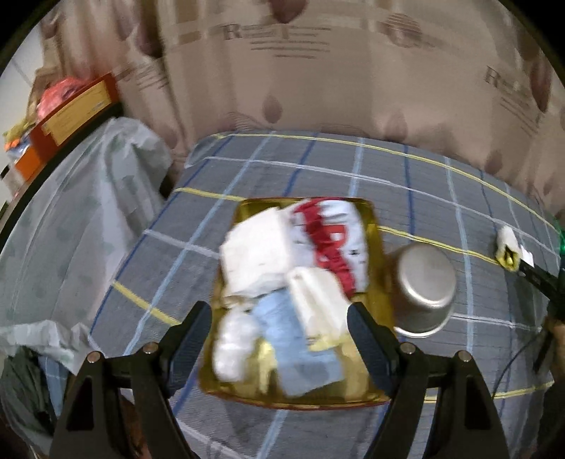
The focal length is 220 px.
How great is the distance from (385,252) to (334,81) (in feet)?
1.146

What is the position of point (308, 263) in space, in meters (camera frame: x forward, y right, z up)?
(0.220, 0.030, -0.020)

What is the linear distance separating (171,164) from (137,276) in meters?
0.598

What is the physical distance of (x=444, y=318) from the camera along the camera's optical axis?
0.638 feet

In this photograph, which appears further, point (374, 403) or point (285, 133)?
point (285, 133)

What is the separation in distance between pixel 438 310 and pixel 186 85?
1.984ft

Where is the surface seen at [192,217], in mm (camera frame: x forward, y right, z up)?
(341, -143, 43)

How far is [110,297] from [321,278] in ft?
1.065

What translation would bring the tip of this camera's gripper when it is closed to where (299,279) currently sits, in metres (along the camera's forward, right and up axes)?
(0.046, 0.017, 0.005)

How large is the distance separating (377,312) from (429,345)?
84 millimetres

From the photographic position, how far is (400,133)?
37.4cm

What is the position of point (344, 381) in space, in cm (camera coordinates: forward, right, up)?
(18.2, 6.8, -14.1)

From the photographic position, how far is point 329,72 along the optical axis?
0.322 metres

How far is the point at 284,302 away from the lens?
200 millimetres

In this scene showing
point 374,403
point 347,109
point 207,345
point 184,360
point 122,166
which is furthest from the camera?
point 122,166

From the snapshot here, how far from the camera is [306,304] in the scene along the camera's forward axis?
0.165 metres

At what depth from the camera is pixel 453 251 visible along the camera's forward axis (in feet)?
0.823

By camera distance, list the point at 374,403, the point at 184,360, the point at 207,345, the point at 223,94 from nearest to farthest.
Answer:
the point at 184,360
the point at 374,403
the point at 207,345
the point at 223,94

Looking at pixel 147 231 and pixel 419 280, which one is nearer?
pixel 419 280

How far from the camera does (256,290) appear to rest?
19.9 cm

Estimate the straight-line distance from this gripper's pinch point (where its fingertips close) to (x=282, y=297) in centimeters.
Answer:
7.4

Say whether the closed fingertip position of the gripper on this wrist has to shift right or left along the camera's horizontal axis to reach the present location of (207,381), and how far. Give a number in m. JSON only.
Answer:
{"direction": "left", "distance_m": 0.065}

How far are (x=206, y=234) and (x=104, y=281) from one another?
0.576 metres

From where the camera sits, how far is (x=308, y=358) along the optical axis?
0.174m

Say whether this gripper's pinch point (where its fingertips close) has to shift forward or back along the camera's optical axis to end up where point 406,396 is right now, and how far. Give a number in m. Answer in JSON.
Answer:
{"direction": "back", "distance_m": 0.085}

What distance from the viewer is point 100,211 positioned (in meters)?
0.527

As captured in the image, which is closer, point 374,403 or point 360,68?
point 374,403
